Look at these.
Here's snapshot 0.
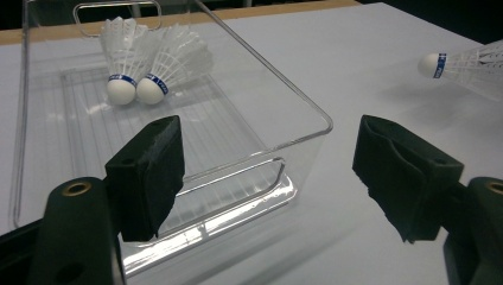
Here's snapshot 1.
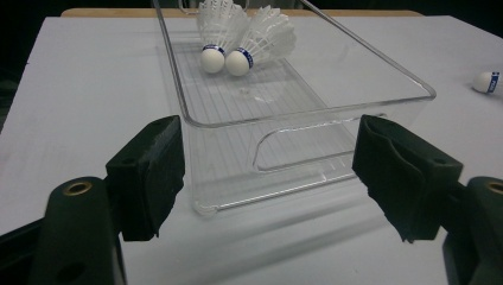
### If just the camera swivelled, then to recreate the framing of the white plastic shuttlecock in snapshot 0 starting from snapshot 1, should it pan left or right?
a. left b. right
b. right

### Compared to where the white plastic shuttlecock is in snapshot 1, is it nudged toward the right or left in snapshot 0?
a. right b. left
b. left

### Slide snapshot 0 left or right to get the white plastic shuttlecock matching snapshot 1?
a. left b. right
b. right

